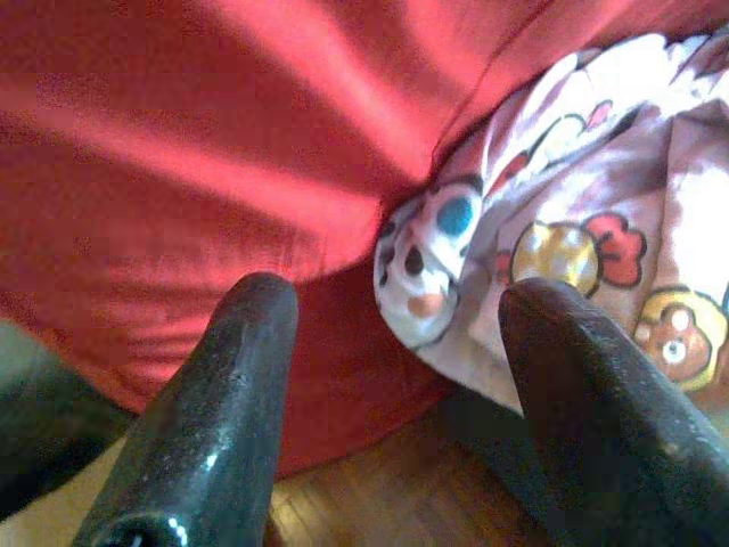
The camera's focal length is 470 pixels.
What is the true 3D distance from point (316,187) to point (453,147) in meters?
0.162 metres

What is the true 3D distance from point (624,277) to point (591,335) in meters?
0.276 metres

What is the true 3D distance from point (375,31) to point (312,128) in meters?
0.045 metres

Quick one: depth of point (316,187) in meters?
0.235 metres

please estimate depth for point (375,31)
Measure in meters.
0.161 metres

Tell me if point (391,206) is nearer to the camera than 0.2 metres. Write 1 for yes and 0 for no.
0

